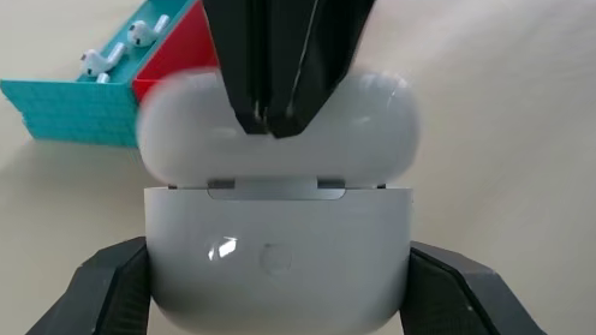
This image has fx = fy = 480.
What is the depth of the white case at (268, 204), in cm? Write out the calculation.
Real size ≈ 4.9 cm
Edge pixels: (145, 204), (409, 206)
Apparent size = √((409 - 145)² + (206 - 204)²) = 264 px
Distance from the camera = focal length · real size / apparent size = 480 · 4.9 / 264 = 8.9 cm
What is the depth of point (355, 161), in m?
0.082
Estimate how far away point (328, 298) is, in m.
0.085
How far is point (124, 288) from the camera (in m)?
0.079
